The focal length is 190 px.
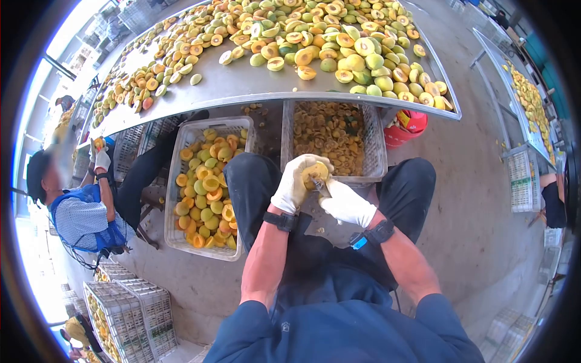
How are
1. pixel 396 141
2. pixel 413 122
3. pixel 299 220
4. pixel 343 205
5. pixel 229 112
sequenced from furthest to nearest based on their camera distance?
pixel 229 112, pixel 396 141, pixel 413 122, pixel 299 220, pixel 343 205

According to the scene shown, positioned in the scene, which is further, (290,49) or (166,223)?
(166,223)

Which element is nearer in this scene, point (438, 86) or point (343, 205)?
point (343, 205)

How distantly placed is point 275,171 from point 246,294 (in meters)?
0.288

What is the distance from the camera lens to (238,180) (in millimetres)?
383

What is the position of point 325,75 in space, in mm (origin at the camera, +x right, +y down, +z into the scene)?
(94, -357, 514)

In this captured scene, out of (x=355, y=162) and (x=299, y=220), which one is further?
(x=355, y=162)

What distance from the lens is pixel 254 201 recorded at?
383 millimetres

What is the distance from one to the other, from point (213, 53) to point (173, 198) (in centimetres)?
64.6

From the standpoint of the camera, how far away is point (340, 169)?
2.570ft

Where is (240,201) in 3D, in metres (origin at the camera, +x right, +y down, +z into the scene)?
(-0.122, 0.030, 0.389)

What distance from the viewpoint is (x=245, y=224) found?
397 millimetres

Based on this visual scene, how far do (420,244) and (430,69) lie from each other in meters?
0.820

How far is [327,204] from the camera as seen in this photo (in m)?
0.383

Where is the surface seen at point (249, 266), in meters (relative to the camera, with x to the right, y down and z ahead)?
(-0.098, 0.164, 0.352)

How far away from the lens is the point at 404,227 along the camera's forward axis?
378 mm

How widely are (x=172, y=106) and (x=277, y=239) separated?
0.630m

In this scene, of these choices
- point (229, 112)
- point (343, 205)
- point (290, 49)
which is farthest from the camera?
point (229, 112)

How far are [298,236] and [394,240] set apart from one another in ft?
0.721

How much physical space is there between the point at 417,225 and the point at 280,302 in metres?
0.377

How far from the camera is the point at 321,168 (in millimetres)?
407

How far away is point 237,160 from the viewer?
395mm

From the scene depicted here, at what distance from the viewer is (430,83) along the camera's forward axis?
1.405 feet
